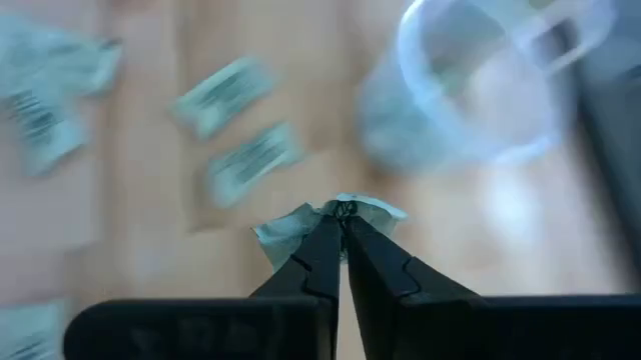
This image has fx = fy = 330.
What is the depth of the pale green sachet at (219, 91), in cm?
19.5
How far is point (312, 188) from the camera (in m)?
0.207
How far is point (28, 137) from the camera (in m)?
0.156
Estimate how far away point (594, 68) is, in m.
0.330
